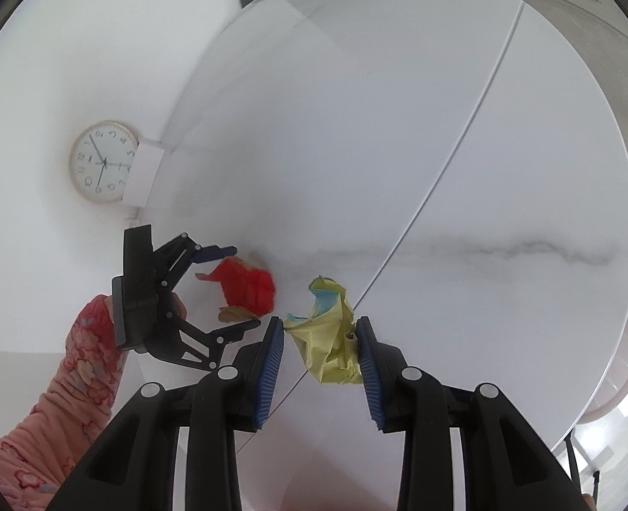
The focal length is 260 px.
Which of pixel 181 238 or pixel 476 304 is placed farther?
pixel 181 238

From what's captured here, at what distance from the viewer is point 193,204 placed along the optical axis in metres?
0.450

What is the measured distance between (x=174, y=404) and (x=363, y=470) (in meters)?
0.255

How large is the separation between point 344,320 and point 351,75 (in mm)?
280

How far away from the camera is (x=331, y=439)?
23.6cm

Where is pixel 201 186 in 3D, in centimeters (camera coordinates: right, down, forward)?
(-20.6, -12.7, 43.6)

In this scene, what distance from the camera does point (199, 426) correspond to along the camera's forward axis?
0.051m

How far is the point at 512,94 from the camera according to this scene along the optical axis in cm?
14.6

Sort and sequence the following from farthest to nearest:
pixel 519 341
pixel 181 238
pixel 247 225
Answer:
pixel 247 225 > pixel 181 238 > pixel 519 341

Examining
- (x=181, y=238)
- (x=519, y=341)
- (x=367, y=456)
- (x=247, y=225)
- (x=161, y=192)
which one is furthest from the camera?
(x=161, y=192)

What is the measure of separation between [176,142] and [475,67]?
666 mm

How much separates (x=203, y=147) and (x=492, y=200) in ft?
1.607

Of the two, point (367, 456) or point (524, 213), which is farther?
point (367, 456)

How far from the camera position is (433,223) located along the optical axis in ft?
0.642

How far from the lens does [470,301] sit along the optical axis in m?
0.172

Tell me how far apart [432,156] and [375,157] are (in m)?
0.056

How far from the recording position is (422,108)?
20.2 cm

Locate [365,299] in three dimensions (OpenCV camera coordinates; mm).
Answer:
(46, 39, 229)

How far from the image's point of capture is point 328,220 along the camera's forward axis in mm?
259

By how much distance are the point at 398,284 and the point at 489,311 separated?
80 millimetres

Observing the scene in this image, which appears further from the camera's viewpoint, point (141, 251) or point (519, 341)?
point (141, 251)

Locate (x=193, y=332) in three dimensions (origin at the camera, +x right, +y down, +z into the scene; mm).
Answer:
(-120, 76, 233)

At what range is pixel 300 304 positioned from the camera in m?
0.274
